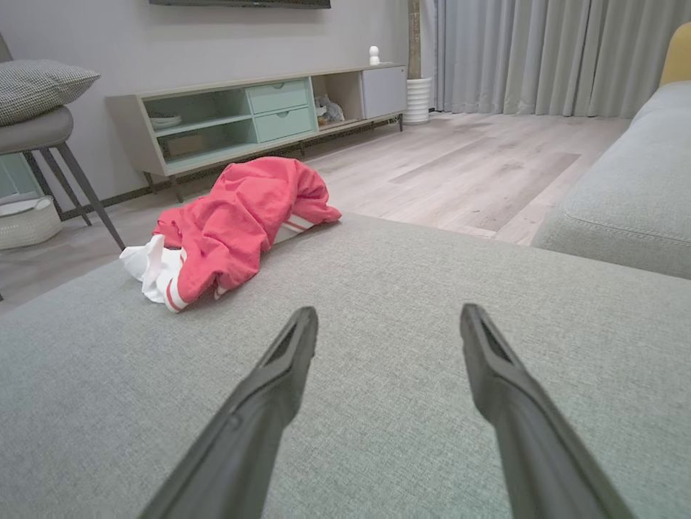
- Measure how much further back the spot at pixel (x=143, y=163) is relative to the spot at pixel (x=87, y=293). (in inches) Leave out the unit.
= 60.7
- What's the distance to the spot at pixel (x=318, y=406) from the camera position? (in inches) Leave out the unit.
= 7.9
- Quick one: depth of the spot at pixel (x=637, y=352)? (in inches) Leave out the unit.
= 7.6
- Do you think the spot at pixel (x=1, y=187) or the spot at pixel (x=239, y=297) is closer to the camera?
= spot at pixel (x=239, y=297)
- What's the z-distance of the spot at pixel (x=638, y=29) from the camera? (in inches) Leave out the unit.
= 99.3
